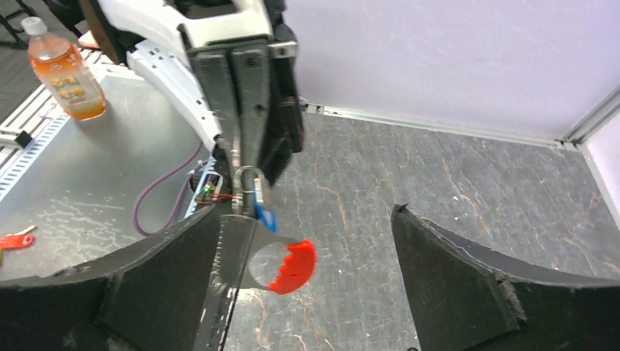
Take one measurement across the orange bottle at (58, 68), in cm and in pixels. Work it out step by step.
Actual size ≈ 8.3 cm
Edges: (40, 80), (80, 56)
Apparent size = √((80 − 40)² + (80 − 56)²) = 47 px
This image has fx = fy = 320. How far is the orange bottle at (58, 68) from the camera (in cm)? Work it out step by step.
Distance = focal length × actual size / apparent size = 320 × 8.3 / 47 = 56.5 cm
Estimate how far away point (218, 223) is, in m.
0.150
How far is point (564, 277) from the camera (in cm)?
6.8
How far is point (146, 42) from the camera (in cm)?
47.8
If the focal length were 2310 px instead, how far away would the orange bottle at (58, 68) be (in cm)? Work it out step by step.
Distance = focal length × actual size / apparent size = 2310 × 8.3 / 47 = 407.9 cm
